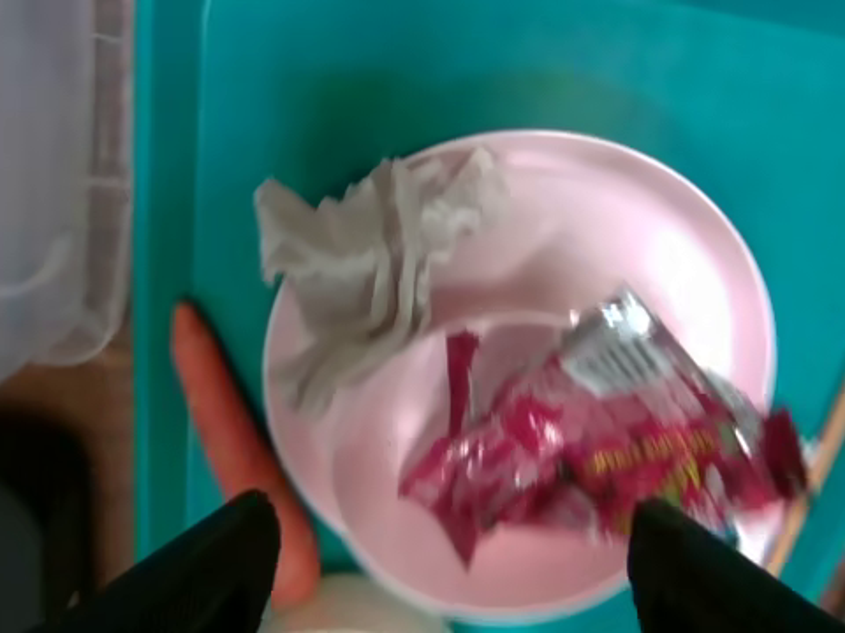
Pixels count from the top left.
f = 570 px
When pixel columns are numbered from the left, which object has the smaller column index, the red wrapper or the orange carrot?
the orange carrot

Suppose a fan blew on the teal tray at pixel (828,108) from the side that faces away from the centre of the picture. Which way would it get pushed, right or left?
left

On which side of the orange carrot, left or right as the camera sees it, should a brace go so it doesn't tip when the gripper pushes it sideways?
left

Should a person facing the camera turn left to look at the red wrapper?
yes

